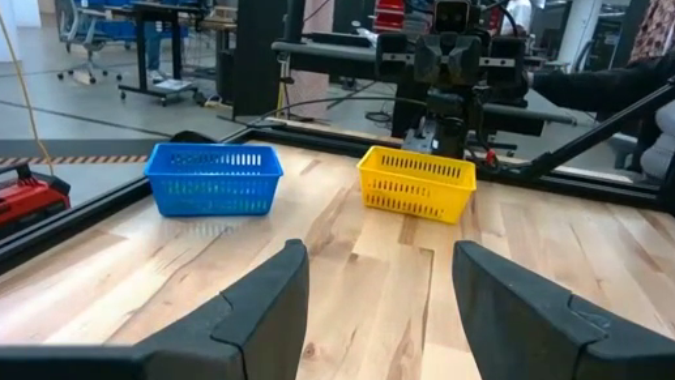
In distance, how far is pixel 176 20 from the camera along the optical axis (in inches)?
165.80

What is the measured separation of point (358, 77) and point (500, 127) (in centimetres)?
39.2

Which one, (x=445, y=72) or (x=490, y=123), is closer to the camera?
(x=445, y=72)

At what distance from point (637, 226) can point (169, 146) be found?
0.66 meters

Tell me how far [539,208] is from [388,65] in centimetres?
31.0

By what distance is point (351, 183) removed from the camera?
2.109ft

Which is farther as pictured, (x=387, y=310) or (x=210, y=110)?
(x=210, y=110)

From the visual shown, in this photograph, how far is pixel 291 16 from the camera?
114.7 cm

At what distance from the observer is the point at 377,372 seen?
30.5cm

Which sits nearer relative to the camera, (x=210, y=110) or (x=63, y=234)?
(x=63, y=234)

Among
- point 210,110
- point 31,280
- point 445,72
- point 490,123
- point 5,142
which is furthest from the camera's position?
point 210,110

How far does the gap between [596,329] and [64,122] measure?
4160 mm

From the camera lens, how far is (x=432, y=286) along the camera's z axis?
412mm

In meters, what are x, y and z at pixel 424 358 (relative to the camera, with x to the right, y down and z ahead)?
(0.067, 0.128, 0.322)

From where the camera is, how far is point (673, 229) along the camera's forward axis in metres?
0.60

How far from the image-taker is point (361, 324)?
35.2cm

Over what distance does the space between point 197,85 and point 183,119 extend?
107.5 centimetres

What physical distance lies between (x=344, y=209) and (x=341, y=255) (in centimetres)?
11.4

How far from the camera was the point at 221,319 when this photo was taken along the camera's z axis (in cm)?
6.5

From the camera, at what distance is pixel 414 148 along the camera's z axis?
76.3 centimetres

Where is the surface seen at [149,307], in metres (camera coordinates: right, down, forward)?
(-0.153, 0.095, 0.346)

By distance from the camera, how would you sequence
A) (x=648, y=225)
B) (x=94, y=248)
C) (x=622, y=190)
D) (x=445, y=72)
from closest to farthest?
(x=94, y=248)
(x=445, y=72)
(x=648, y=225)
(x=622, y=190)

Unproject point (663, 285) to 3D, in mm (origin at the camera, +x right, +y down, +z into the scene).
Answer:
(357, 104, 453)
